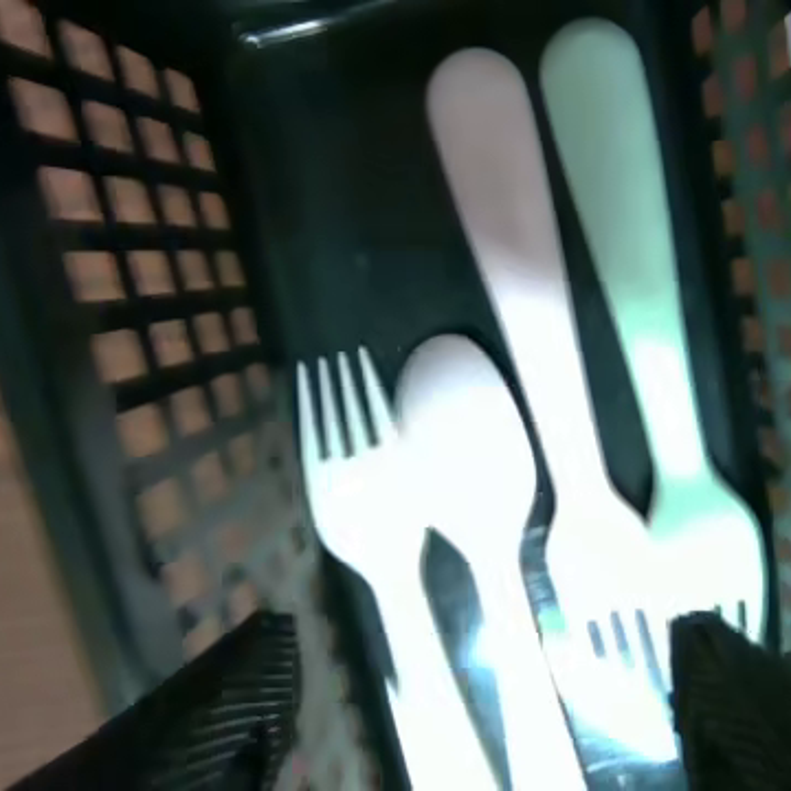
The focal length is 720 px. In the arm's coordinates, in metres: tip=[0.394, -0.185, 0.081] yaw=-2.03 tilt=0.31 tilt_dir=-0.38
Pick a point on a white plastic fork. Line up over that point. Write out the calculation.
White plastic fork: at (363, 504)
Spot straight below the gripper: (476, 484)
Error right in the image ≈ -0.028 m
Error up in the image ≈ -0.005 m
Image right, in the arm's axes = (cos(yaw), sin(yaw)) = (cos(-2.03), sin(-2.03)) = (-0.443, -0.896)
Image up, in the arm's axes = (-sin(yaw), cos(yaw)) = (0.896, -0.443)
Move = error right × image right + error up × image up = -0.028 × (-0.443, -0.896) + (-0.005) × (0.896, -0.443) = (0.008, 0.027) m
Goal = tip + move = (0.394, -0.185) + (0.008, 0.027) = (0.402, -0.158) m
Distance to move = √(0.008² + 0.027²) = 0.028 m
Lined up before moving (within 0.02 m)? 0.028 ≥ 0.02, so no
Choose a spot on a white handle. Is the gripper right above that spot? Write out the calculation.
White handle: at (480, 106)
Spot straight below the gripper: (476, 484)
Error right in the image ≈ 0.000 m
Error up in the image ≈ 0.088 m
Image right, in the arm's axes = (cos(yaw), sin(yaw)) = (cos(-2.03), sin(-2.03)) = (-0.443, -0.896)
Image up, in the arm's axes = (-sin(yaw), cos(yaw)) = (0.896, -0.443)
Move = error right × image right + error up × image up = 0.000 × (-0.443, -0.896) + 0.088 × (0.896, -0.443) = (0.079, -0.039) m
Goal = tip + move = (0.394, -0.185) + (0.079, -0.039) = (0.473, -0.224) m
Distance to move = √(0.079² + (-0.039)²) = 0.088 m
Lined up (within 0.02 m)? 0.088 ≥ 0.02, so no
